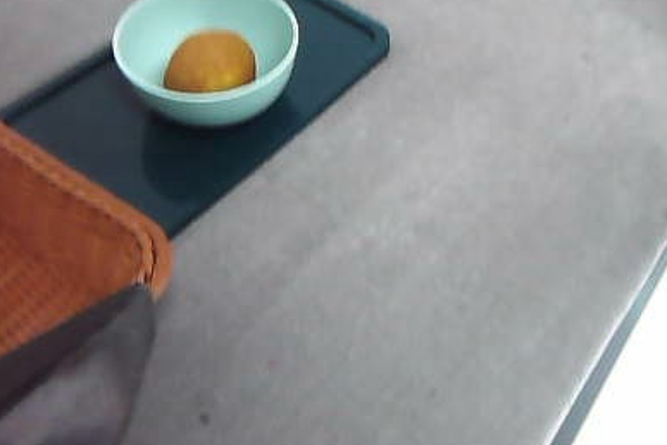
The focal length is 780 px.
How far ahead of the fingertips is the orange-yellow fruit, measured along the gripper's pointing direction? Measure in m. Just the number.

0.405

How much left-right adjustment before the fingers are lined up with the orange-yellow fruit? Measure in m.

left 0.160

